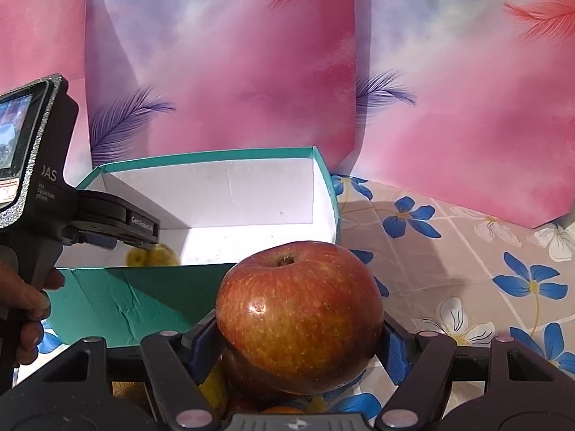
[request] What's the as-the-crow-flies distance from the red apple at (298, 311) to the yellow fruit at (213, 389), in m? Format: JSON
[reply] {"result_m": 0.167}
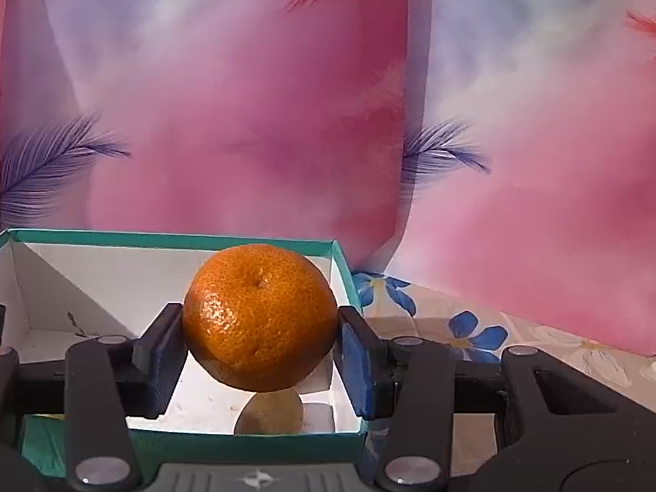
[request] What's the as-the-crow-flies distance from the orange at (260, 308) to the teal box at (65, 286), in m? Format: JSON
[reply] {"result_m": 0.371}
